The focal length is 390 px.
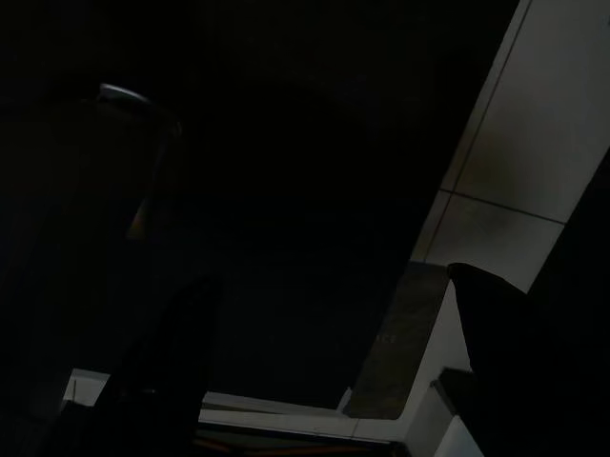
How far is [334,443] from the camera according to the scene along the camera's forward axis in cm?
71.8

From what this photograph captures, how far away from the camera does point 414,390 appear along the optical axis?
0.699 m

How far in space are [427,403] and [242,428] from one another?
33.8 cm

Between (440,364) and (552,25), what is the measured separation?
1.812 feet

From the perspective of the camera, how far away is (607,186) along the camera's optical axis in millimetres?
597

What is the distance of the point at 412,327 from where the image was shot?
653mm

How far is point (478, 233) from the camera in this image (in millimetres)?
606

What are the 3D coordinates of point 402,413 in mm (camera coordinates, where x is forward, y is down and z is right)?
(713, 363, 183)

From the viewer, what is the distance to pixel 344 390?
68.1 centimetres

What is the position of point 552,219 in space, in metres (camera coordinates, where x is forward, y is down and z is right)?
(0.611, 0.000, 0.395)

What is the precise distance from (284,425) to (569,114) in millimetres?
686

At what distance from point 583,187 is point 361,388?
0.493m

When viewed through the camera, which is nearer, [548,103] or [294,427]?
[548,103]

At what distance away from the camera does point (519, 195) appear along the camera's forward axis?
0.591 meters

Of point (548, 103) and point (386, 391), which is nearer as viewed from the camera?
point (548, 103)

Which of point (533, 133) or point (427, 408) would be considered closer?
point (533, 133)

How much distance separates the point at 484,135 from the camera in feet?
1.802

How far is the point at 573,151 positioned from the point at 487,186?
0.448ft

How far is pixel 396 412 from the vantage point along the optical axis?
70.9 cm

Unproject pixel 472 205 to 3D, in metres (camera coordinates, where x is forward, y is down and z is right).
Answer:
(0.587, -0.023, 0.256)

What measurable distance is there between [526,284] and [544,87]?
31.9 cm
